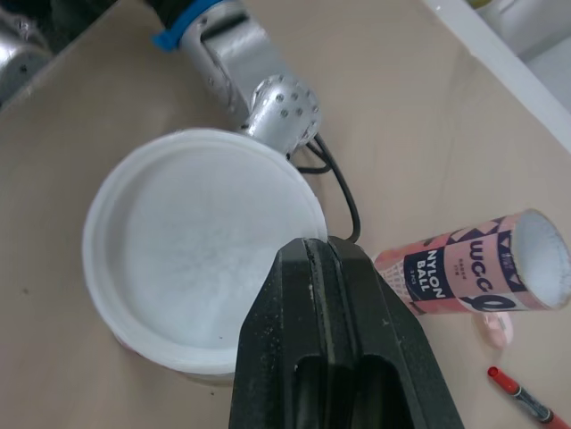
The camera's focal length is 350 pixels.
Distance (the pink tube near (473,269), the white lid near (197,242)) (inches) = 8.0
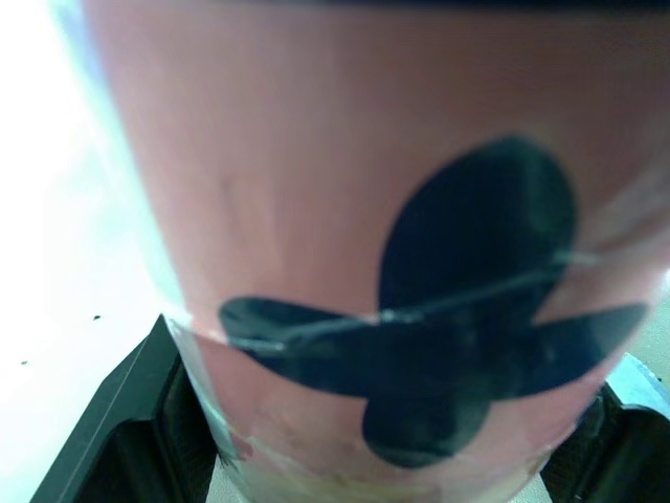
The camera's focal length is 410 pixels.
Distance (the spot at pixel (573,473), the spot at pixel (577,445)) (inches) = 0.2
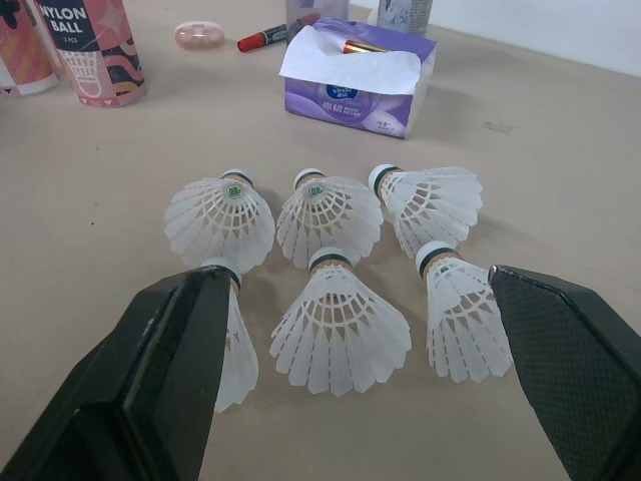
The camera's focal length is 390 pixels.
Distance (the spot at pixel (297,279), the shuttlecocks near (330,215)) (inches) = 1.7
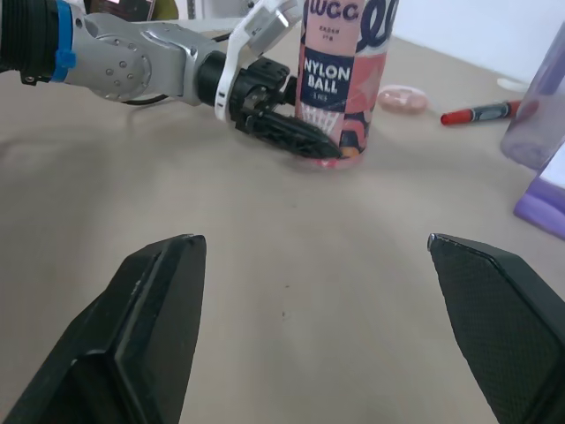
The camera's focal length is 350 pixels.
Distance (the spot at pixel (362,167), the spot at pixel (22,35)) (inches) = 10.7
